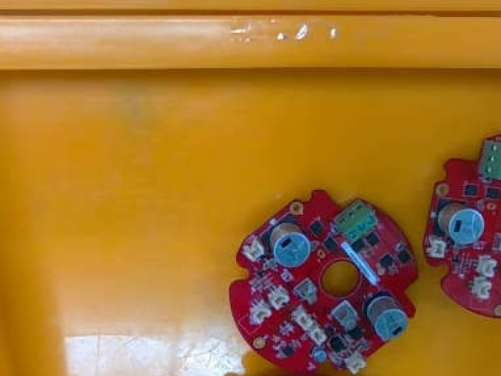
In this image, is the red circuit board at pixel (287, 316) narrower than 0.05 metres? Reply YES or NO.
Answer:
NO
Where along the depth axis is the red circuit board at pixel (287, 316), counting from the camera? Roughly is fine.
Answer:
Roughly 0.25 metres from the viewpoint.
